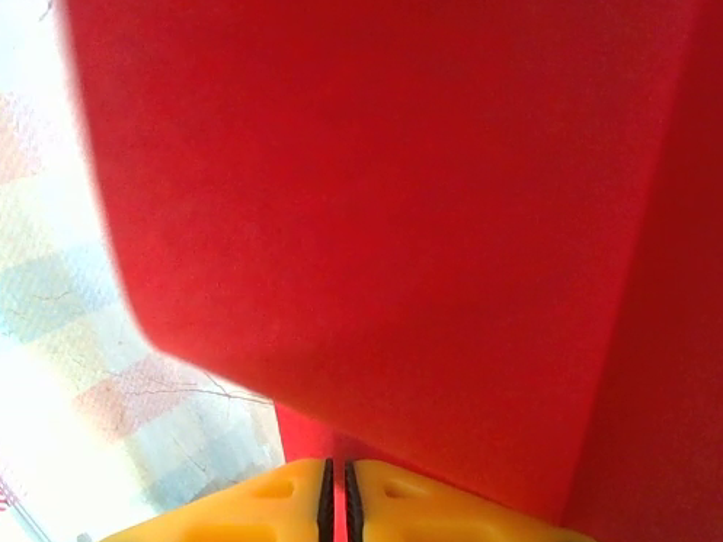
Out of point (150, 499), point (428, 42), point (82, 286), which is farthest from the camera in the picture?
point (150, 499)

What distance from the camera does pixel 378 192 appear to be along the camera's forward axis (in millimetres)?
66

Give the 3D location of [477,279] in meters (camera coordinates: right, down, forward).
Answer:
(0.012, 0.001, 0.061)

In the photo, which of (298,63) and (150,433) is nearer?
(298,63)

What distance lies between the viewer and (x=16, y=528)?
639mm

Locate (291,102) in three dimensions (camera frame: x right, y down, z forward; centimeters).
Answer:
(-0.9, -2.1, 6.9)

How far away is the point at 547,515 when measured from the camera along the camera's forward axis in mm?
69

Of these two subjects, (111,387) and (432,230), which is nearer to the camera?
(432,230)

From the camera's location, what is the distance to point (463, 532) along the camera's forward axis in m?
0.069

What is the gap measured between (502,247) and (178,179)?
58mm

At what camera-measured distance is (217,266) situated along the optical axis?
0.095 m

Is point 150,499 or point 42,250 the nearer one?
point 42,250

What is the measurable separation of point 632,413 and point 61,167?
124 millimetres

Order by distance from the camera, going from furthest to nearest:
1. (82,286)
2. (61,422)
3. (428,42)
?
1. (61,422)
2. (82,286)
3. (428,42)

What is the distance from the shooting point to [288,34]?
65mm

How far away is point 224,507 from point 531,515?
38mm

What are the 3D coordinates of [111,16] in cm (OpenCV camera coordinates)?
(-3.9, -4.0, 8.7)

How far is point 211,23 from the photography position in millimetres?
73

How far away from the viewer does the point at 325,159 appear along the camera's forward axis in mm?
69

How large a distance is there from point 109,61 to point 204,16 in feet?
0.097

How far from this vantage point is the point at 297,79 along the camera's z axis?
6.7 centimetres

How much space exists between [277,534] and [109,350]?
0.110 metres
